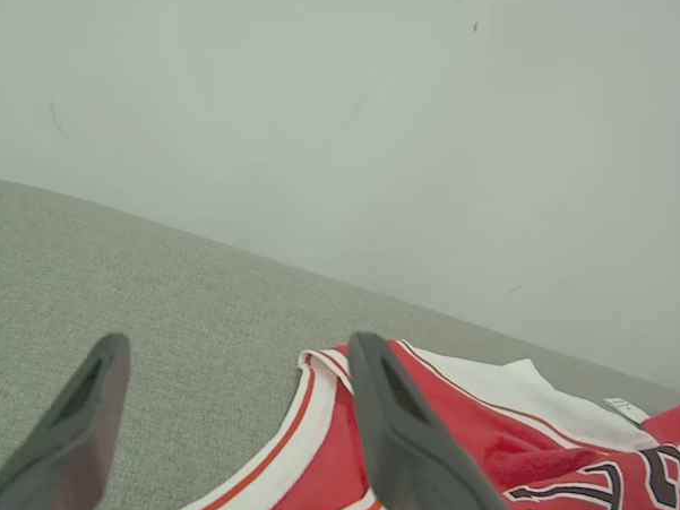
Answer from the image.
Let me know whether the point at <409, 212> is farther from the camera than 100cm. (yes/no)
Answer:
No.
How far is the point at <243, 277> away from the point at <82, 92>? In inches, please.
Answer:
Approximately 12.2in.
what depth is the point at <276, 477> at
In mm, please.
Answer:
Approximately 222mm.
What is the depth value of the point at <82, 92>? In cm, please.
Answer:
Approximately 54.1cm.
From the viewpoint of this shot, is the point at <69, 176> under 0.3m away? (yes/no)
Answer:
No.
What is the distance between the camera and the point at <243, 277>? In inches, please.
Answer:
Approximately 15.3in.
